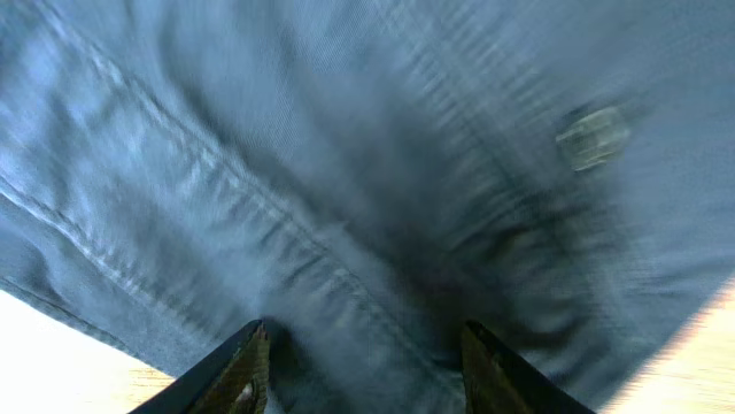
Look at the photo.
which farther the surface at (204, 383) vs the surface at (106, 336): the surface at (106, 336)
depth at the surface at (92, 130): 3.8 inches
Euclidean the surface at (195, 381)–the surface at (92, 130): 2.9 inches
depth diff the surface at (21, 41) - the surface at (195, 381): 1.1 inches
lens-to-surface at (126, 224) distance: 4.0 inches
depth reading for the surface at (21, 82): 3.7 inches
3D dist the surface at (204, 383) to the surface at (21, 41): 3.8 inches
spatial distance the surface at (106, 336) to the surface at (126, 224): 1.4 inches
